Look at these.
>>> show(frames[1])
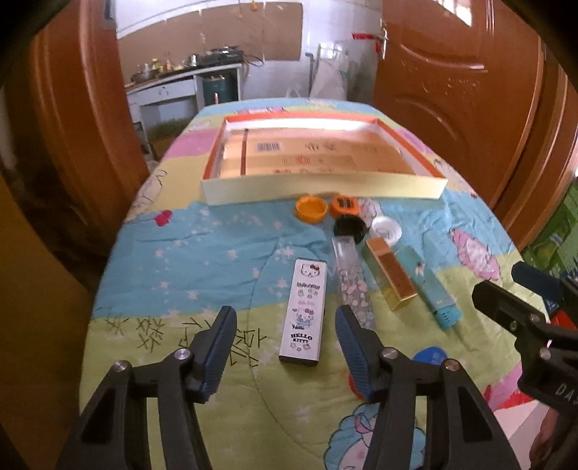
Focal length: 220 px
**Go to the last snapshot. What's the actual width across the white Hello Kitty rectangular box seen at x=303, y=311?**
2.5 cm

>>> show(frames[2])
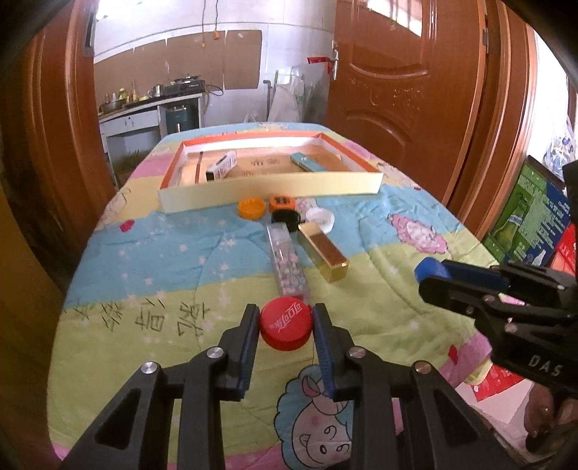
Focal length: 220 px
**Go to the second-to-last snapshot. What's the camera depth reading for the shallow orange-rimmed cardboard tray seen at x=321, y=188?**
22.2 cm

